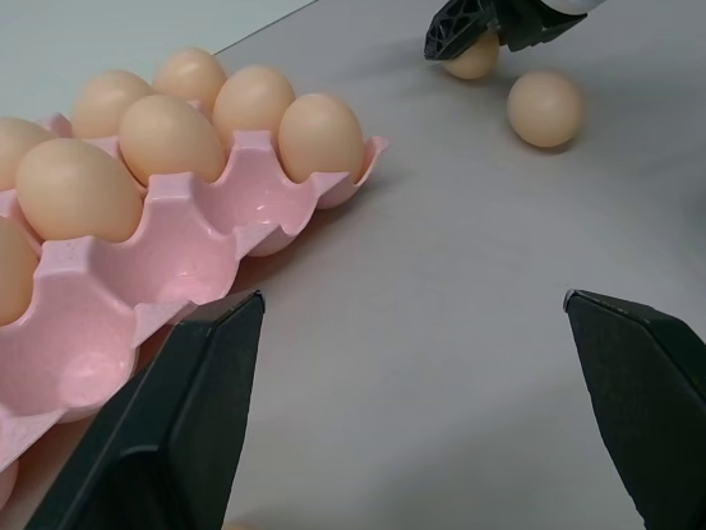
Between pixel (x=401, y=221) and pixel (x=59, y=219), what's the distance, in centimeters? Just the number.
14.1
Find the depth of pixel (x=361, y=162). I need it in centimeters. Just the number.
23.1
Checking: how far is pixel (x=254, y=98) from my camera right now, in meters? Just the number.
0.238
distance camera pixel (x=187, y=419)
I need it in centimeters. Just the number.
6.2
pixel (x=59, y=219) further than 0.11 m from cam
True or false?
True
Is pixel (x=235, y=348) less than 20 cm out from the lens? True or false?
True
